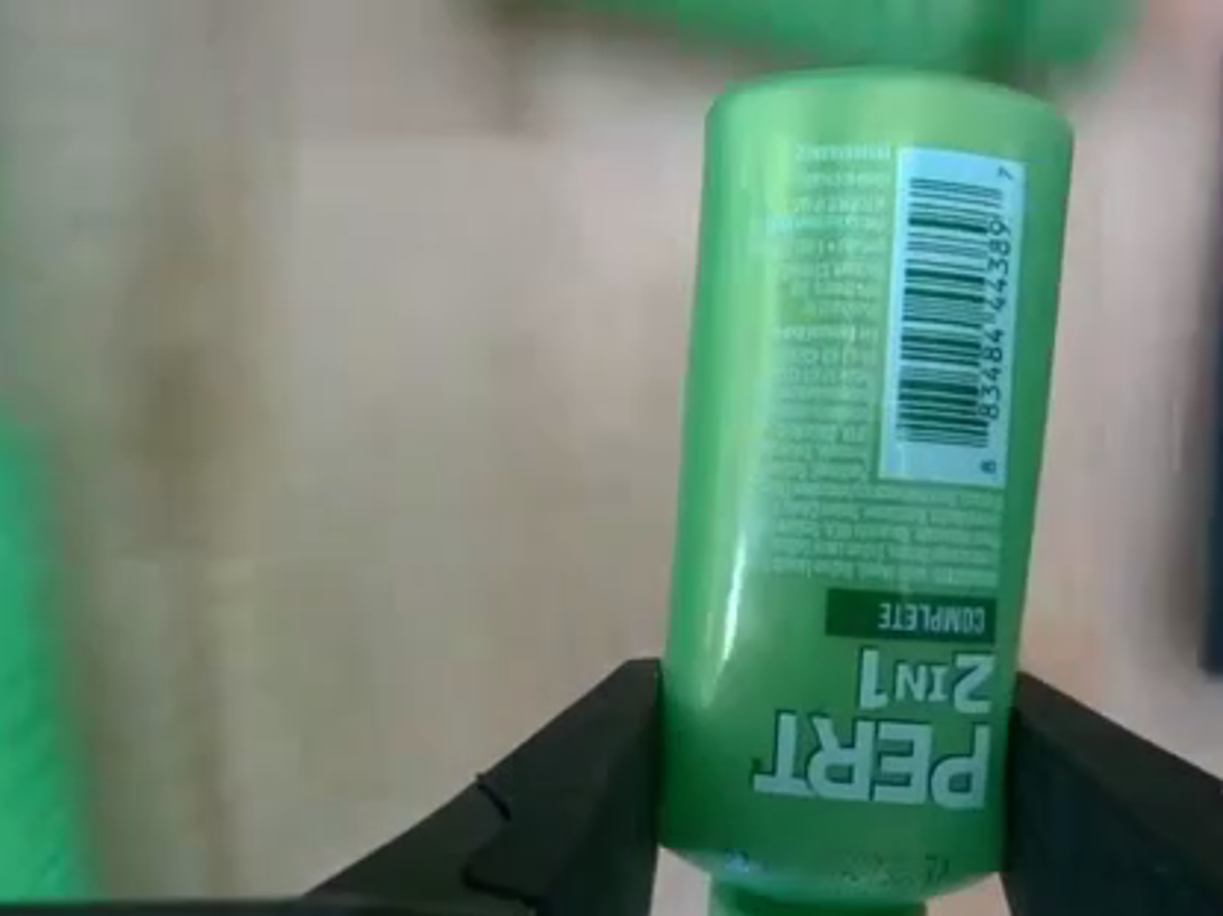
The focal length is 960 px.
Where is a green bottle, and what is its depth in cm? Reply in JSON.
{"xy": [870, 469], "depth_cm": 8.7}
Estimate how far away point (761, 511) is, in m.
0.09
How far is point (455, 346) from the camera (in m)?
0.15
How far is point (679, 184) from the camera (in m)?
0.15
